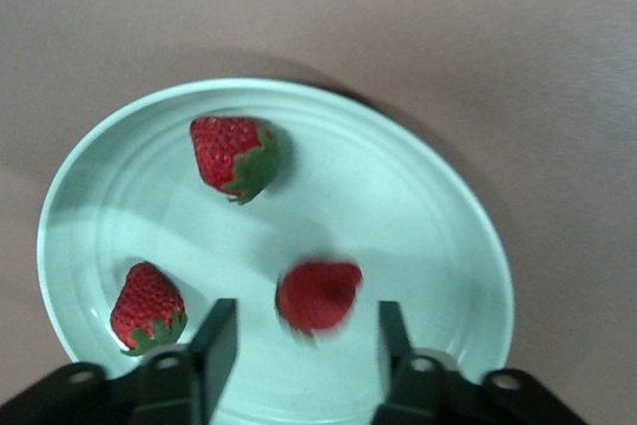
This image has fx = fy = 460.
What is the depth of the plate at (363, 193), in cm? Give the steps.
True size ≈ 19.1 cm
Edge pixels: (38, 262), (506, 262)
Apparent size = 506 - 38 = 468 px
Depth = focal length · true size / apparent size = 460 · 19.1 / 468 = 18.8 cm
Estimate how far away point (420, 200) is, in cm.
18.2
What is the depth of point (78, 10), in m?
0.18
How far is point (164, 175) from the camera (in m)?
0.19
